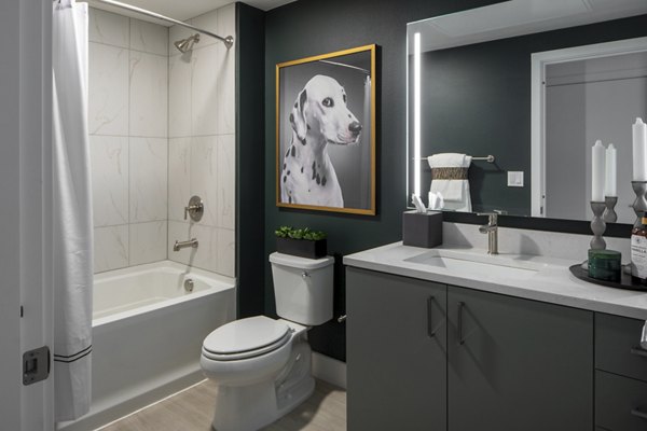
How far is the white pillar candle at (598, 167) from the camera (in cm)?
167.7
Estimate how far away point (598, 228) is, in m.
1.638
